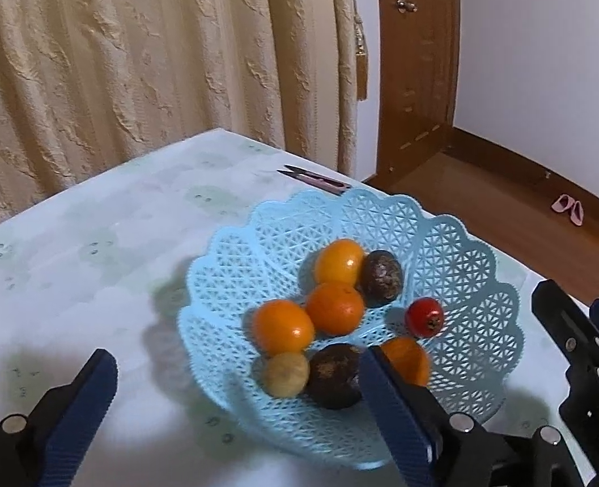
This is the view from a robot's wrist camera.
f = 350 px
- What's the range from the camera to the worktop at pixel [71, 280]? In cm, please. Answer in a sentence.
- Relative to the camera, the worktop at pixel [71, 280] sits at a depth of 28.0 cm.
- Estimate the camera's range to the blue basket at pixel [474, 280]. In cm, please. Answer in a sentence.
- The depth of the blue basket at pixel [474, 280] is 23.1 cm.
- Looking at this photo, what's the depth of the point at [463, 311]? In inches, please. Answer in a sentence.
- The camera is separated from the point at [463, 311] by 8.9 in.
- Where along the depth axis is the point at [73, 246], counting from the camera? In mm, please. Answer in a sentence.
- In this image, the depth of the point at [73, 246] is roughly 318 mm.
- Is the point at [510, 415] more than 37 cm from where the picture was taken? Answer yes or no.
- no
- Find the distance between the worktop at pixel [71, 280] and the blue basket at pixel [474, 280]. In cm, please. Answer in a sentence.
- Going straight from the worktop at pixel [71, 280] to the blue basket at pixel [474, 280] covers 34.7 cm.
